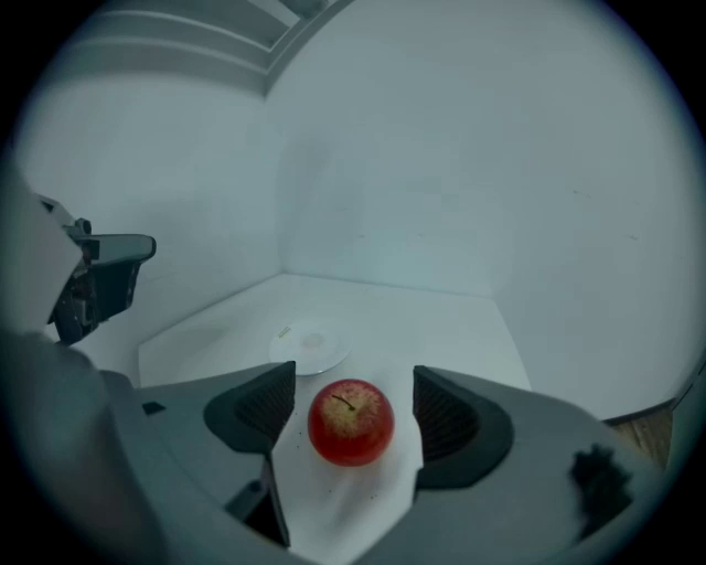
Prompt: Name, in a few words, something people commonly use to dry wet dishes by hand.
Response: A tea towel

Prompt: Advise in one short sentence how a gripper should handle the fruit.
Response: Close the jaws gently around its sides so it doesn't bruise or roll away.

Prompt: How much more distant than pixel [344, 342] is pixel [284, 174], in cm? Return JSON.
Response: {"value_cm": 27}

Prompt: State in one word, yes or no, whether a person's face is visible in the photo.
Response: No

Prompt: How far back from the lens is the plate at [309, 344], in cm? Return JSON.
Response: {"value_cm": 28}

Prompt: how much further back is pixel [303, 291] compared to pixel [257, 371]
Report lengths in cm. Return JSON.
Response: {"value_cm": 45}

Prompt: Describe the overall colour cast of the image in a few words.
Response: Cool, slightly bluish-green tint

